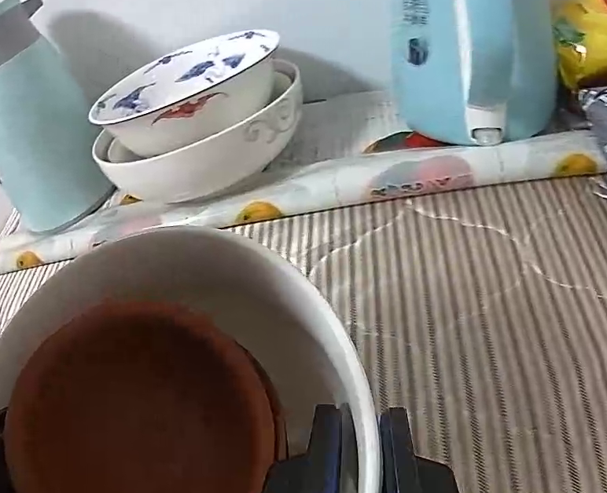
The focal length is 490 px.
Is the white bowl seen at <209, 265> less than 300 millimeters out from the lens? yes
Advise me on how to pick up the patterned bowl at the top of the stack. Grip it gently by the rim and lift it straight up so it doesn't knock against the bowl beneath it.
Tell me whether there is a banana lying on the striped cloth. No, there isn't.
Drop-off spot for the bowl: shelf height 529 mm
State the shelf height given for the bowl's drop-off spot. 529 mm
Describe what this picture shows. A gripper holds the rim of a large white bowl with a reddish-brown round dish inside it, over a striped cloth, with stacked white bowls and light blue containers behind.
